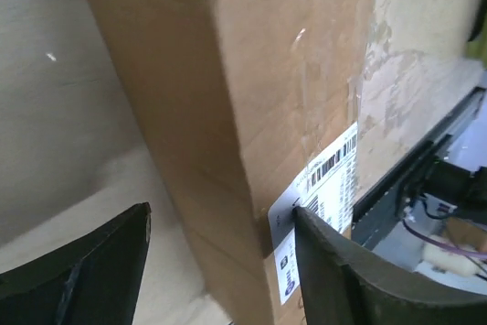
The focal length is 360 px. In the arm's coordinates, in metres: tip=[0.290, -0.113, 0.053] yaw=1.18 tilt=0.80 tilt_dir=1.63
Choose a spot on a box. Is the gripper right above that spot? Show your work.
Box: at (235, 32)
Going straight down, the gripper lands at: (220, 211)
Offset right in the picture ≈ -0.015 m (measured in the arm's xy plane; from this camera angle, the point appears right of the landing spot)
Offset up in the picture ≈ 0.077 m
Picture right, in the arm's axes = (cos(yaw), sin(yaw)) = (cos(1.18), sin(1.18)) = (0.381, 0.925)
Picture up, in the arm's axes = (-sin(yaw), cos(yaw)) = (-0.925, 0.381)
Move = offset right * picture right + offset up * picture up = -0.015 * (0.381, 0.925) + 0.077 * (-0.925, 0.381) = (-0.077, 0.015) m
Goal = tip + move = (0.290, -0.113) + (-0.077, 0.015) = (0.213, -0.098) m
Length of the move = sqrt((-0.077)^2 + 0.015^2) = 0.078 m
Lined up (within 0.02 m)? 0.078 >= 0.02, so no
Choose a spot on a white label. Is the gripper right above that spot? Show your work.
White label: at (323, 188)
Going straight down, the gripper lands at: (220, 211)
Offset right in the picture ≈ 0.042 m
Offset up in the picture ≈ 0.003 m
Picture right, in the arm's axes = (cos(yaw), sin(yaw)) = (cos(1.18), sin(1.18)) = (0.381, 0.925)
Picture up, in the arm's axes = (-sin(yaw), cos(yaw)) = (-0.925, 0.381)
Move = offset right * picture right + offset up * picture up = 0.042 * (0.381, 0.925) + 0.003 * (-0.925, 0.381) = (0.013, 0.040) m
Goal = tip + move = (0.290, -0.113) + (0.013, 0.040) = (0.303, -0.073) m
Length of the move = sqrt(0.013^2 + 0.040^2) = 0.042 m
Lined up (within 0.02 m)? 0.042 >= 0.02, so no
